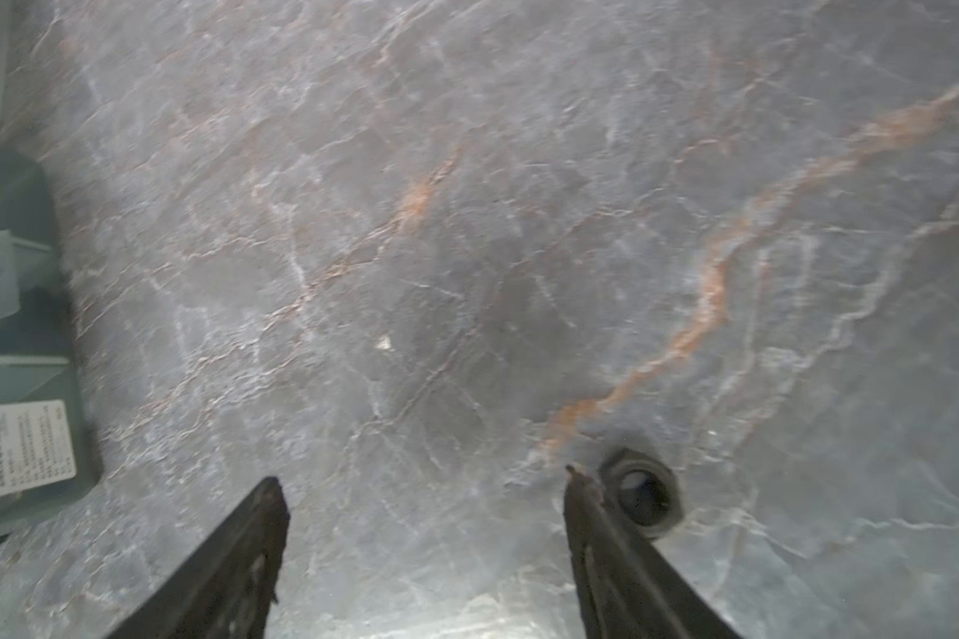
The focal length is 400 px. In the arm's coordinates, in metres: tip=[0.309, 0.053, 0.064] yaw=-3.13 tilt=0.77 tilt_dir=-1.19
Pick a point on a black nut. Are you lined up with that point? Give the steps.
Black nut: pixel (640, 493)
Spot straight below the gripper: (468, 457)
Gap right in the picture ≈ 0.055 m
Gap up in the picture ≈ -0.006 m
Picture right, in the arm's axes = (cos(yaw), sin(yaw)) = (cos(-3.13), sin(-3.13)) = (-1.000, -0.012)
Picture up, in the arm's axes = (-sin(yaw), cos(yaw)) = (0.012, -1.000)
Move = gap right * picture right + gap up * picture up = 0.055 * (-1.000, -0.012) + (-0.006) * (0.012, -1.000) = (-0.055, 0.005) m
Goal = tip + move = (0.309, 0.053) + (-0.055, 0.005) = (0.254, 0.058) m
Distance to move = sqrt((-0.055)^2 + 0.005^2) = 0.055 m
Lined up (within 0.02 m)? 0.055 >= 0.02, so no
